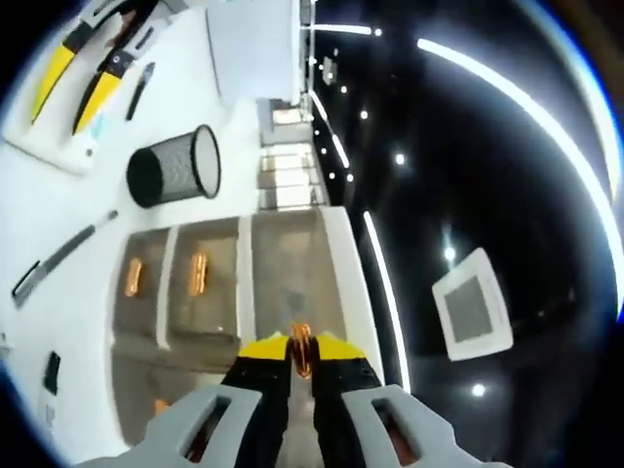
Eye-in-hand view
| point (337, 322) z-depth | 0.130 m |
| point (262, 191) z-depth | 5.684 m |
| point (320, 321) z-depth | 0.131 m |
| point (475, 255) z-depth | 1.385 m |
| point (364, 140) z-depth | 3.614 m |
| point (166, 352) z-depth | 0.110 m |
